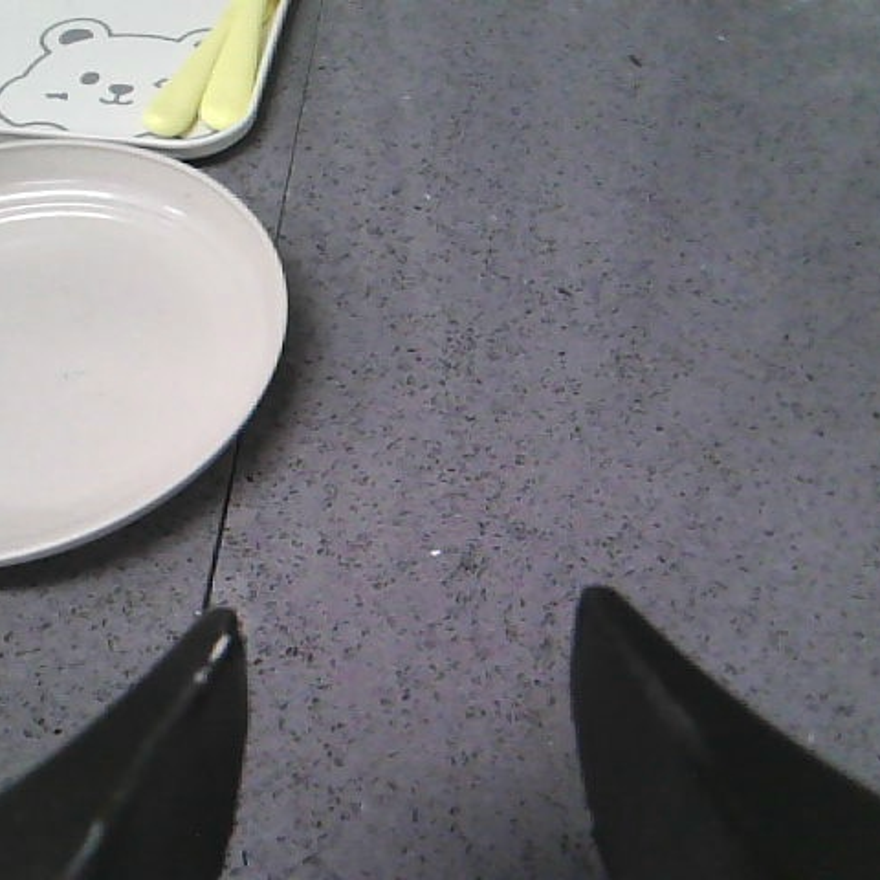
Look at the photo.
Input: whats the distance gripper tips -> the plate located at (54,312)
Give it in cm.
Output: 28.4 centimeters
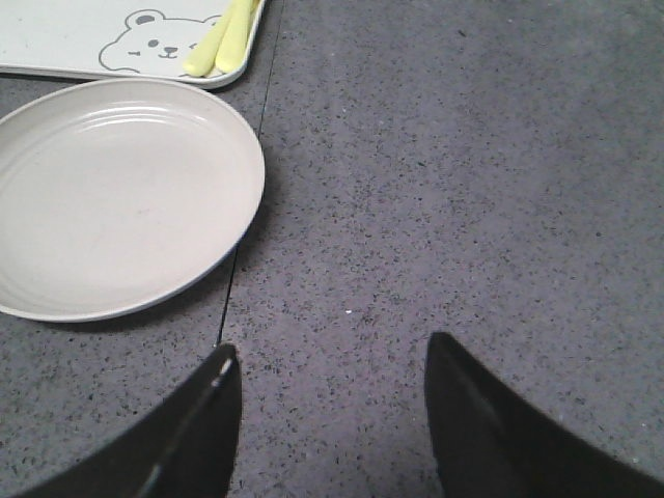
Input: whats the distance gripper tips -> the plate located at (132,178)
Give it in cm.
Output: 28.2 centimeters
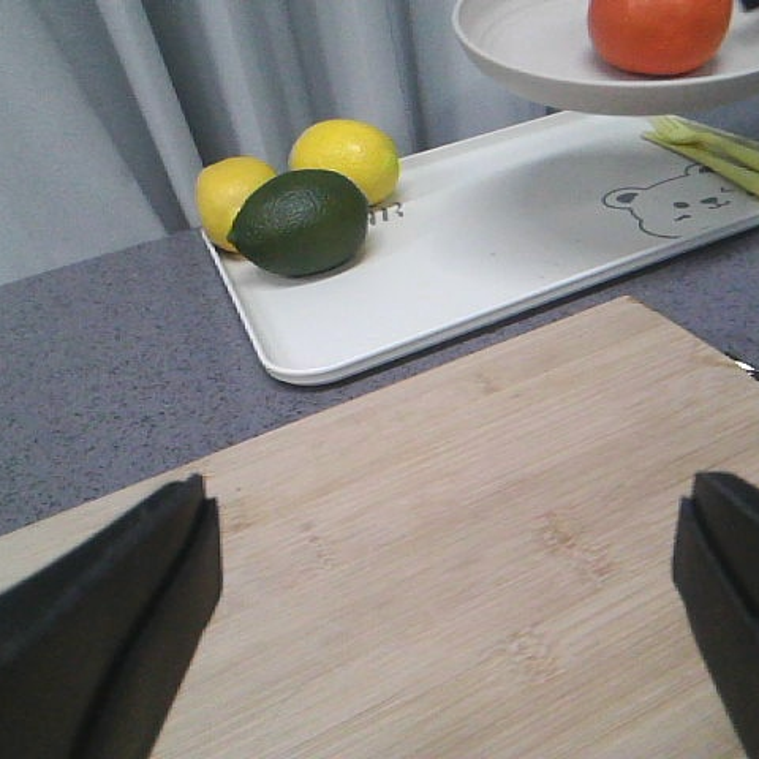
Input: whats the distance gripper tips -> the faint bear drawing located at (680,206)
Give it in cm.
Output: 43.3 centimeters
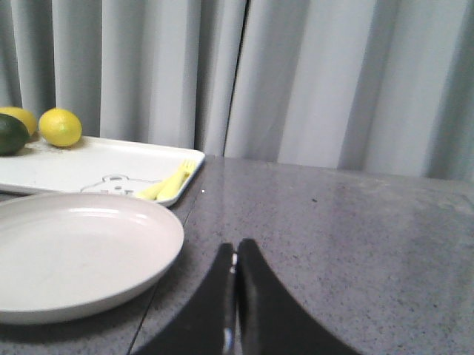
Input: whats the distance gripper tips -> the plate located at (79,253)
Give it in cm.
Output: 26.0 centimeters
